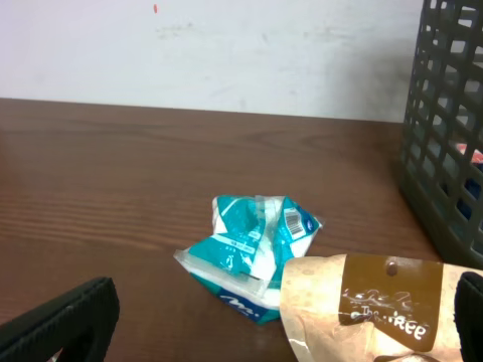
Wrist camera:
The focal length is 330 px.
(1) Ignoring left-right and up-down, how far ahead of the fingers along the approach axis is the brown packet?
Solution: roughly 0.097 m
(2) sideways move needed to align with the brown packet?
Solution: 0.067 m right
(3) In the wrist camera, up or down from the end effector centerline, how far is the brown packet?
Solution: 0.104 m down
